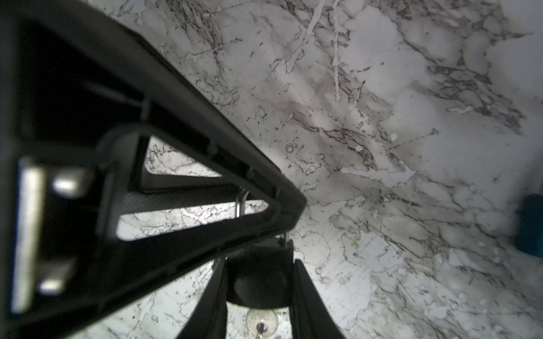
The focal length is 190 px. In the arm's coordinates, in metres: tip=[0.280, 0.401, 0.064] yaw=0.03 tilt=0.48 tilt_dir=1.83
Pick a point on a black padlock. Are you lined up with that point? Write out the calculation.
Black padlock: pixel (258, 275)
Going straight down, the gripper lands at: (261, 270)
Offset right in the picture ≈ 0.000 m
Offset up in the picture ≈ 0.002 m
Picture right, in the arm's axes = (cos(yaw), sin(yaw)) = (cos(0.03), sin(0.03)) = (1.000, 0.030)
Picture up, in the arm's axes = (-sin(yaw), cos(yaw)) = (-0.030, 1.000)
Move = offset right × picture right + offset up × picture up = 0.000 × (1.000, 0.030) + 0.002 × (-0.030, 1.000) = (0.000, 0.002) m
New position = tip + move = (0.280, 0.401) + (0.000, 0.002) = (0.280, 0.403) m
Length of the move = √(0.000² + 0.002²) = 0.002 m
Lined up (within 0.02 m)? 0.002 < 0.02, so yes
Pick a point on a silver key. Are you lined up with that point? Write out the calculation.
Silver key: pixel (261, 321)
Going straight down, the gripper lands at: (261, 270)
Offset right in the picture ≈ 0.000 m
Offset up in the picture ≈ -0.019 m
Picture right, in the arm's axes = (cos(yaw), sin(yaw)) = (cos(0.03), sin(0.03)) = (1.000, 0.030)
Picture up, in the arm's axes = (-sin(yaw), cos(yaw)) = (-0.030, 1.000)
Move = offset right × picture right + offset up × picture up = 0.000 × (1.000, 0.030) + (-0.019) × (-0.030, 1.000) = (0.001, -0.019) m
New position = tip + move = (0.280, 0.401) + (0.001, -0.019) = (0.281, 0.382) m
Length of the move = √(0.001² + (-0.019)²) = 0.019 m
Lined up (within 0.02 m)? 0.019 < 0.02, so yes
